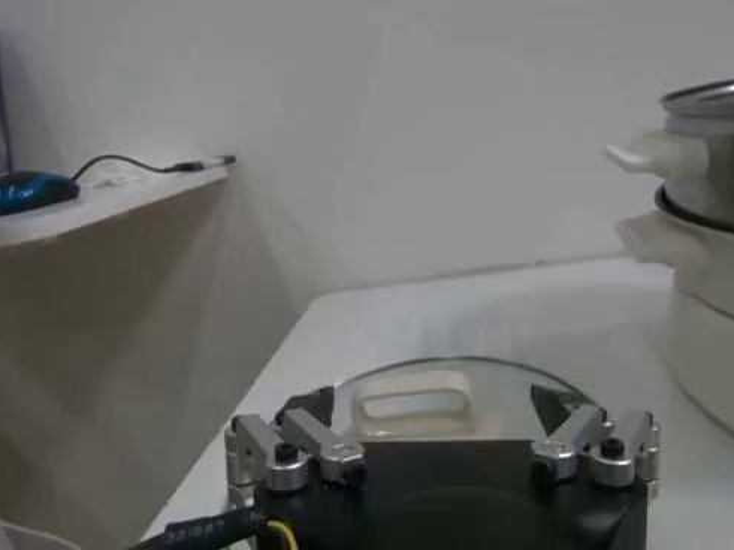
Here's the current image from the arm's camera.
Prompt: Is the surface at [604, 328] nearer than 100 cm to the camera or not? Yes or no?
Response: Yes

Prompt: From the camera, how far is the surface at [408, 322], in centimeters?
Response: 58.9 cm

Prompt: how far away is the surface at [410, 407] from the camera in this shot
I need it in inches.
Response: 13.1 in

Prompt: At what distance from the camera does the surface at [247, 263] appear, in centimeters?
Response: 76.7 cm

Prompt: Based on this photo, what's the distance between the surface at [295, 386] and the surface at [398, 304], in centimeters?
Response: 20.4 cm

